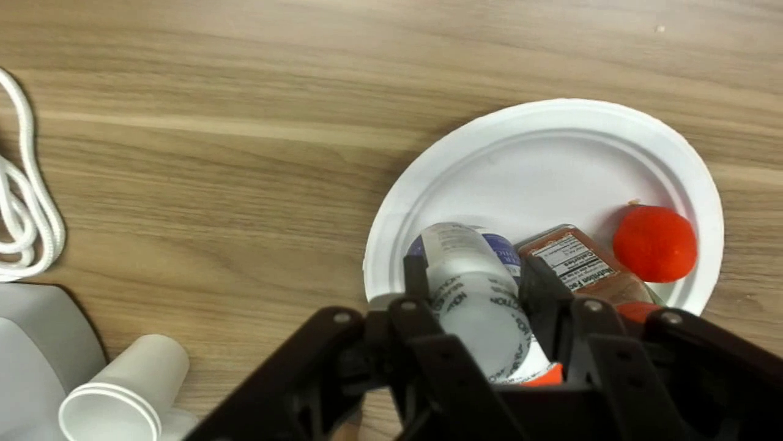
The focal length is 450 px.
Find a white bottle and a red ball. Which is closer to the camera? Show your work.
White bottle: at (479, 321), depth ≈ 15.5 cm
Red ball: at (654, 244), depth ≈ 25.0 cm
Comparison: 15.5 < 25.0
Closer: white bottle
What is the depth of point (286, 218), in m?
0.295
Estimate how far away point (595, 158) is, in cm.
26.6
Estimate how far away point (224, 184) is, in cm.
28.7
